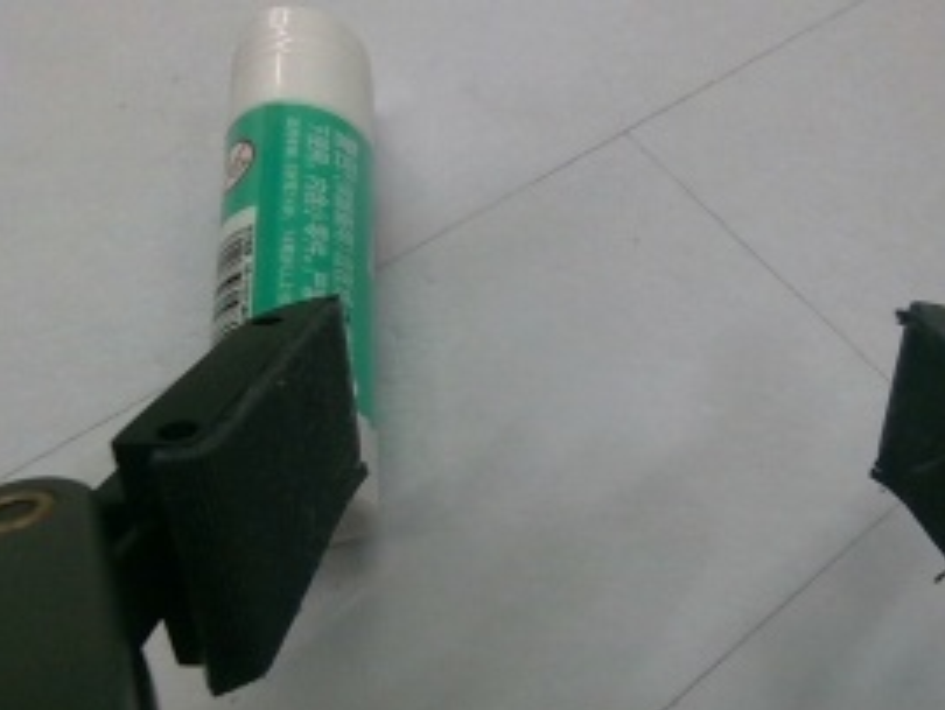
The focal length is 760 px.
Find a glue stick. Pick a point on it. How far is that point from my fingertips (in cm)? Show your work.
Where the fingertips would meet: pixel (604, 387), depth ≈ 10.8 cm
Glue stick: pixel (299, 155), depth ≈ 12.3 cm
Forward = object depth - fingertip depth = 12.3 - 10.8 = 1.5 cm
Right of the fingertips ≈ -4.9 cm
Down from the fingertips ≈ -3.9 cm
Total distance = √(forward² + right² + down²) = √(1.5² + (-4.9)² + (-3.9)²) = 6.4 cm
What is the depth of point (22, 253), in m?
0.142
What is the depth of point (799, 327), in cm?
14.5
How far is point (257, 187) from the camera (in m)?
0.120
